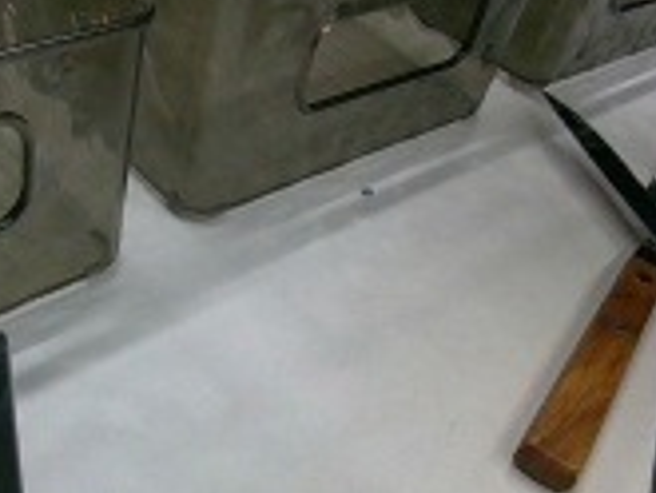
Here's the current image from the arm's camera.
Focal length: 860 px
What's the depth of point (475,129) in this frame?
0.346 m

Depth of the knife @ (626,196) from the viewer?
0.320 m

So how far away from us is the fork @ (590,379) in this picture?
0.238 m

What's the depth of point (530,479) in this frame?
0.219 m

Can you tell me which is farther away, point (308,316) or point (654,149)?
Point (654,149)

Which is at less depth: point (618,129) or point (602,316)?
Point (602,316)

